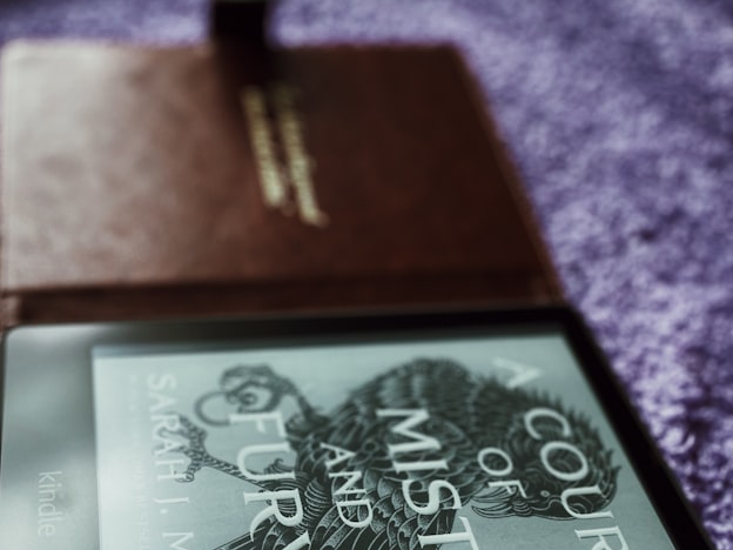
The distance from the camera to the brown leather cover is 0.415 meters.
